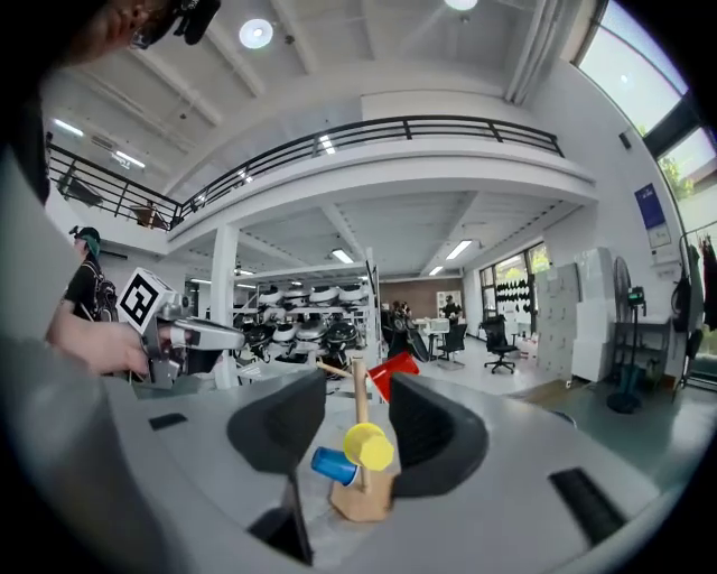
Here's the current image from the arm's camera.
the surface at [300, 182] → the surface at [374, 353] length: 2024 millimetres.
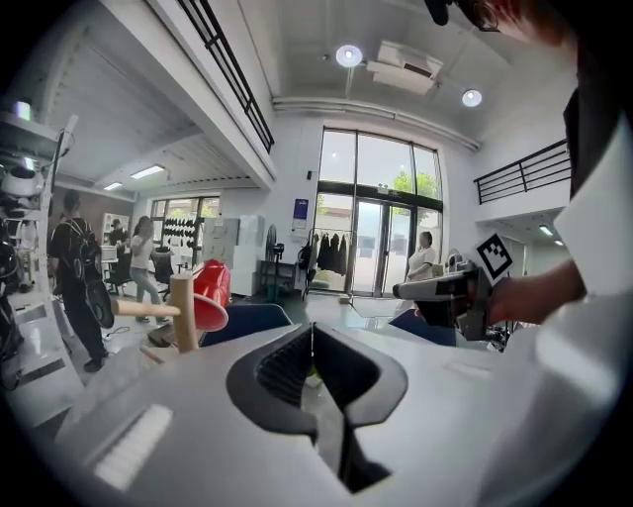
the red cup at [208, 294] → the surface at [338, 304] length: 3045 millimetres.
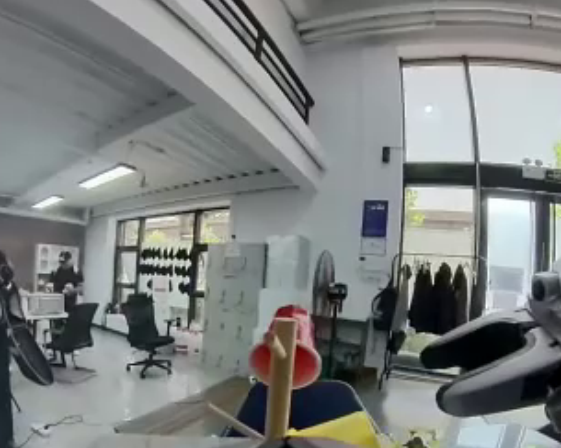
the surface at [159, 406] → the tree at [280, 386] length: 2823 millimetres.
